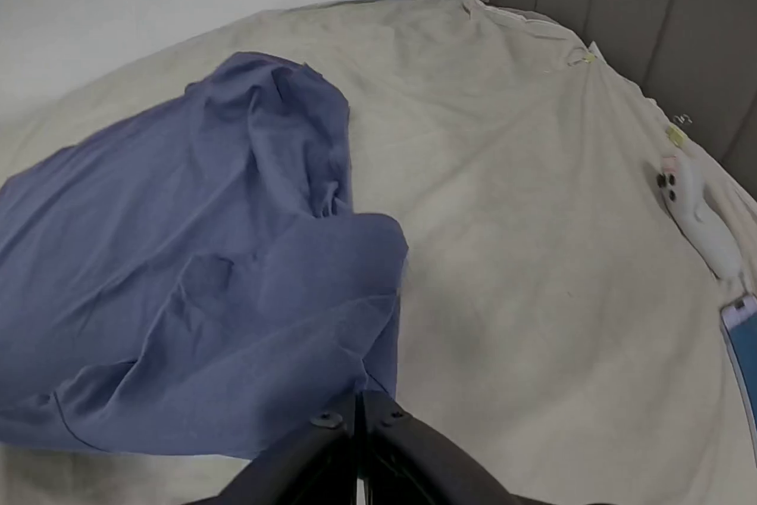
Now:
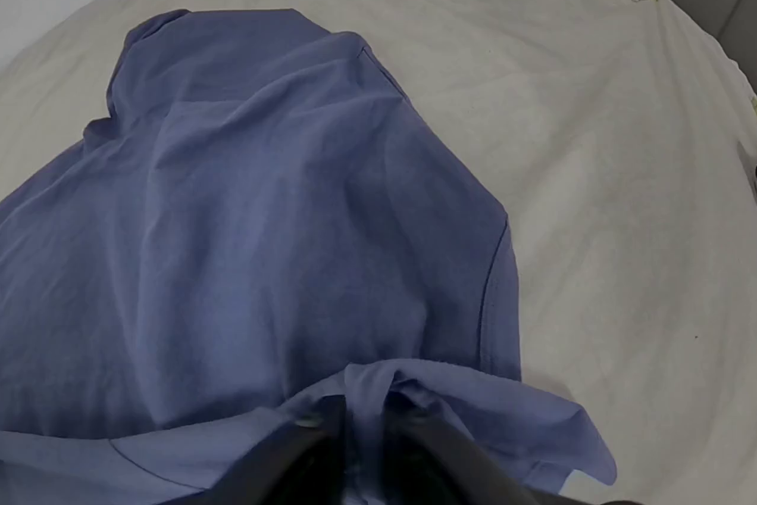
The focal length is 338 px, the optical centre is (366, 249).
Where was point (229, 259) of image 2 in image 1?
[238, 234]
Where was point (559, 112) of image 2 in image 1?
[463, 153]
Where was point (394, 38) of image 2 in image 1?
[359, 111]
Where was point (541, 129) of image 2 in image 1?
[447, 164]
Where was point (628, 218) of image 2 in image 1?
[507, 215]
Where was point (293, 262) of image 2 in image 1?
[275, 233]
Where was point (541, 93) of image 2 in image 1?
[452, 142]
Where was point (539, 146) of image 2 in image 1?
[442, 174]
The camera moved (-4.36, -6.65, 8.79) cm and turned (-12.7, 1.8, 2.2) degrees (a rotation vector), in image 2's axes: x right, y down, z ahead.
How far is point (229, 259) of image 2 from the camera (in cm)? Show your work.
Match in image 1: (238, 234)
Lens distortion: small
Corrected for the turn = (238, 234) rotated by (12.7, -1.8, -2.2) degrees = (219, 162)
Parallax in y = 162 - 259 = -97 px
Pixels from centre = 162 - 249 = -87 px
Depth = (focal length * move down - pixels from centre * move ahead) / parallax = (338 * (-6.65) - (-87) * 8.79) / (-97) = (-2247.7 - (-764.73)) / (-97) = -1482.97 / (-97) = 15.3 cm
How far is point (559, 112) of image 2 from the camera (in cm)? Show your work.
Match in image 1: (463, 153)
Lens distortion: too large to triangulate
Depth: about 17.3 cm
